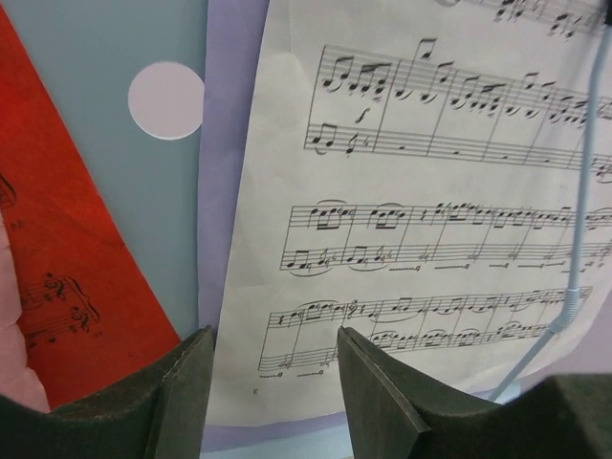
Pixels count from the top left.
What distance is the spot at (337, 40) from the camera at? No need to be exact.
Approx. 4 inches.

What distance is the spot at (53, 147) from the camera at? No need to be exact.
Approx. 4 inches.

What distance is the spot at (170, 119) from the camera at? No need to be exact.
Approx. 4 inches.

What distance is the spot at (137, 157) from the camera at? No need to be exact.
Approx. 4 inches.

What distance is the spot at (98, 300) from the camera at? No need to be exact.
Approx. 5 inches.

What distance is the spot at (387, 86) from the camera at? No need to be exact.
Approx. 5 inches.

